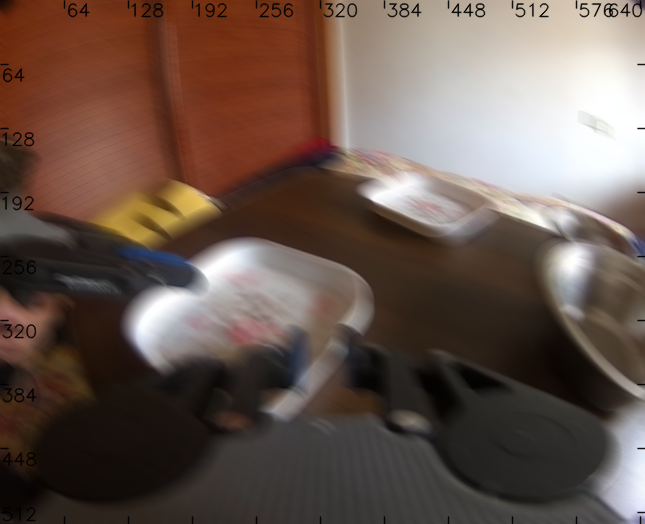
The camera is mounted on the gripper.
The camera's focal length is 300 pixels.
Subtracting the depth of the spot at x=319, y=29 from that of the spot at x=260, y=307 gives -82 centimetres.
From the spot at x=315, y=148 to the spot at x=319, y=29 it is 58 centimetres.
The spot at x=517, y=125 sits 144 centimetres from the camera.
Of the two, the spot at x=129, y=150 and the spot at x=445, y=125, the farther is the spot at x=445, y=125.
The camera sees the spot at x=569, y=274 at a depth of 19 centimetres.
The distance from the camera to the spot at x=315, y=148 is 125 centimetres.
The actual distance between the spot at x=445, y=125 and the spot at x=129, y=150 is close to 185 centimetres.
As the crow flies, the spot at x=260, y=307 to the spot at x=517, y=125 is 200 centimetres.
